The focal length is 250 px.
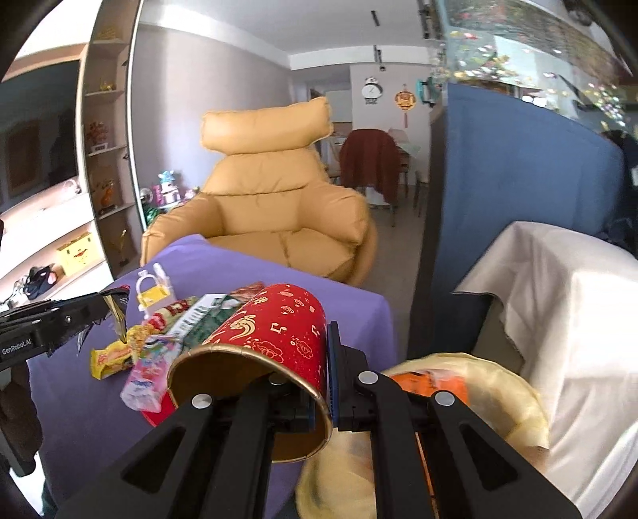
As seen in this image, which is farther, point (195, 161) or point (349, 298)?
point (195, 161)

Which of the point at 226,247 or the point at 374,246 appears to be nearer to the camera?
the point at 374,246

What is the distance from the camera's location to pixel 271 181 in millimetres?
1030

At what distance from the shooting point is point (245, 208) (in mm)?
993

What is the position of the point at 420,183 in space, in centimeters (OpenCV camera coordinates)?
(130.5, -110.2, 287.8)

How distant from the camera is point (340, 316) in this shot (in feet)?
1.248

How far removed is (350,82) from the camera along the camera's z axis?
353.0cm

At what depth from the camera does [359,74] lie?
337.2 cm

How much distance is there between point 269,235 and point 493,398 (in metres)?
0.802

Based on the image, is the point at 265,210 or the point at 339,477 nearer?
the point at 339,477

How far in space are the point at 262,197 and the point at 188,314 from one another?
0.795 metres

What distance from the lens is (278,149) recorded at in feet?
3.453

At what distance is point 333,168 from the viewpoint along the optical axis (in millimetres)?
2841

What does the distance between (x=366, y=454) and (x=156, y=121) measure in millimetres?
2734

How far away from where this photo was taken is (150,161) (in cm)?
178.6

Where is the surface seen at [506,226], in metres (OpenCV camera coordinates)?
(0.407, -0.092, 0.417)

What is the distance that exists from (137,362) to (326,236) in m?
0.568
